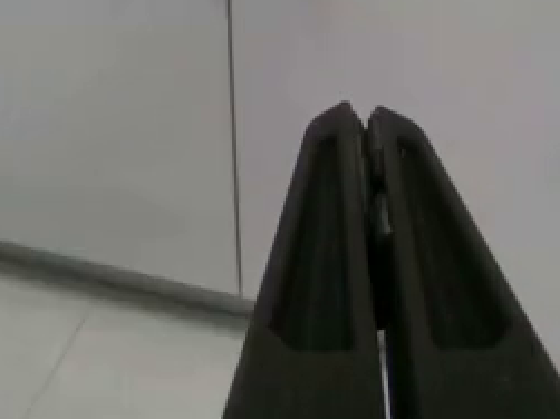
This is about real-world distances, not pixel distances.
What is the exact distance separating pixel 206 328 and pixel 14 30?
1.425ft

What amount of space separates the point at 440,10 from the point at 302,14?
11.1cm

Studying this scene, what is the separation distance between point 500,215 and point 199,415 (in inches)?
16.86

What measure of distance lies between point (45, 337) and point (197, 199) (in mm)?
313

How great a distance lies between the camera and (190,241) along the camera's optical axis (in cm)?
82.8

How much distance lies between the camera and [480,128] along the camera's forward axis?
1.944ft

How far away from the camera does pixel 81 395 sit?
0.885 meters

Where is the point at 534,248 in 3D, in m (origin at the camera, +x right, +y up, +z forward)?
(0.235, -0.036, 0.665)

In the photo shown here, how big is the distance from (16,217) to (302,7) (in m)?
0.506

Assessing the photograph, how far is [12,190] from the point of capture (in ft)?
2.852

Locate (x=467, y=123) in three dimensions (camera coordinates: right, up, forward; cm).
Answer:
(15.6, 7.1, 59.5)

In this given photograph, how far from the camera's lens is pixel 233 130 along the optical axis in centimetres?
68.6

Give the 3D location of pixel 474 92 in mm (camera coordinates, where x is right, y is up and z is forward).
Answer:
(155, 94, 570)

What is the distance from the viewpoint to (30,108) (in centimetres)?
75.5

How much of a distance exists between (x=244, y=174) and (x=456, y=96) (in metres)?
0.236

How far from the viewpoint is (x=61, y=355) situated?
919mm

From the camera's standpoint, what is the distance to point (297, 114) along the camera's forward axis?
64.5 cm

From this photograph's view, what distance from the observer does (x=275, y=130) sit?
0.667m
